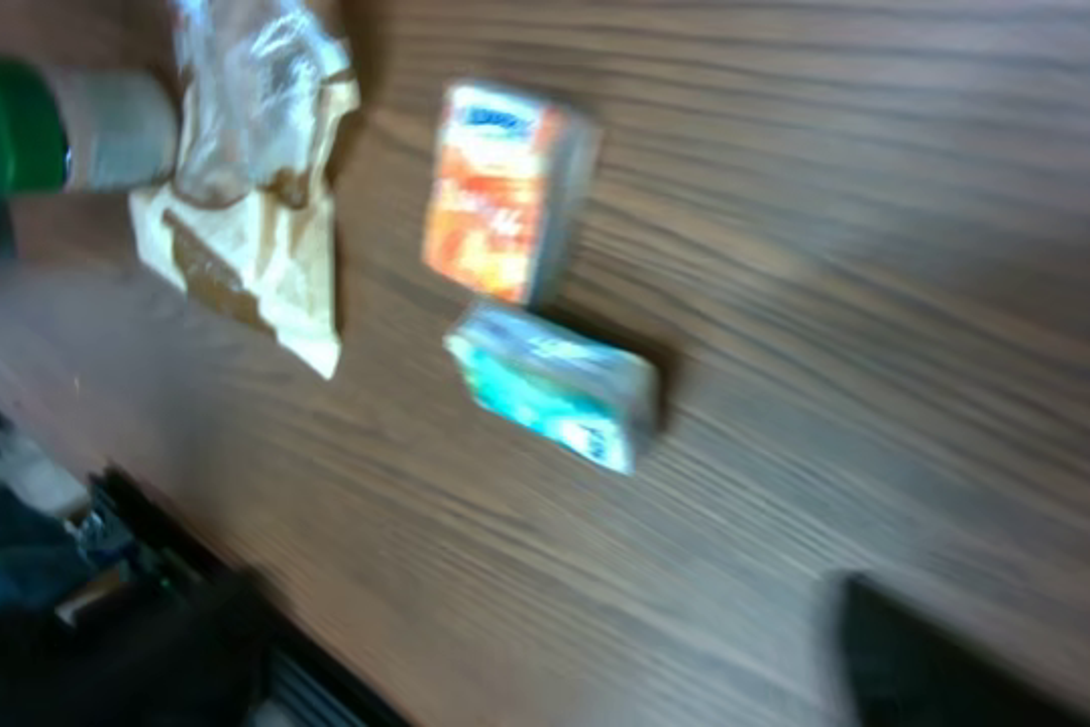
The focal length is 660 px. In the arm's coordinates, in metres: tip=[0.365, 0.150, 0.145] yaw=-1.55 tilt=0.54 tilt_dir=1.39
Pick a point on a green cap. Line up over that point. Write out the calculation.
Green cap: at (3, 114)
Spot straight below the gripper: (800, 341)
Offset right in the image ≈ -0.353 m
Offset up in the image ≈ 0.075 m
Image right, in the arm's axes = (cos(yaw), sin(yaw)) = (cos(-1.55), sin(-1.55)) = (0.021, -1.000)
Image up, in the arm's axes = (-sin(yaw), cos(yaw)) = (1.000, 0.021)
Move = offset right × image right + offset up × image up = -0.353 × (0.021, -1.000) + 0.075 × (1.000, 0.021) = (0.068, 0.355) m
New position = tip + move = (0.365, 0.150) + (0.068, 0.355) = (0.433, 0.505) m
Length of the move = √(0.068² + 0.355²) = 0.361 m
Lined up to begin with (within 0.02 m)? 0.361 ≥ 0.02, so no
